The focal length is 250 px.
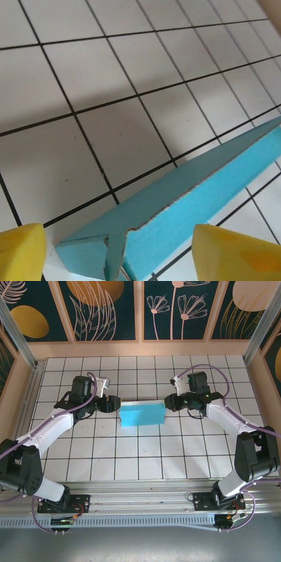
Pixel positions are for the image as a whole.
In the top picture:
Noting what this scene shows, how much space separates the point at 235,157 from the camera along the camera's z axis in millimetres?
177

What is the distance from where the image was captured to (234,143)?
241 millimetres

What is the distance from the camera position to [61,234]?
23.5cm

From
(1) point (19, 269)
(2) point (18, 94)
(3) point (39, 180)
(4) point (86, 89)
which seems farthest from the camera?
(4) point (86, 89)

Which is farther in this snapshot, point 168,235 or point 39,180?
point 39,180

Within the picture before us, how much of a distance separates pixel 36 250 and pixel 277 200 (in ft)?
1.370

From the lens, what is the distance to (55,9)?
1.096 ft

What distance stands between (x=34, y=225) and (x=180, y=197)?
79mm

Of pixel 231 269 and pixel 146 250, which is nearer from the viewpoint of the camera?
pixel 231 269

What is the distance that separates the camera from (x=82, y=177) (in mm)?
266

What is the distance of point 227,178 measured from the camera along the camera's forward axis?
0.602 feet

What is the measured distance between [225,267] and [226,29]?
21.98 inches

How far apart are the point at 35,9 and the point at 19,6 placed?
0.020m

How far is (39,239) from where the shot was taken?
83 mm

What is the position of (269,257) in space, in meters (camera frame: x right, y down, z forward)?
(0.036, 0.033, 0.073)

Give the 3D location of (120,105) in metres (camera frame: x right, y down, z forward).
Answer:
(-0.026, -0.045, 0.328)

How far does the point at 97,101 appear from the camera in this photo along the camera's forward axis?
313mm
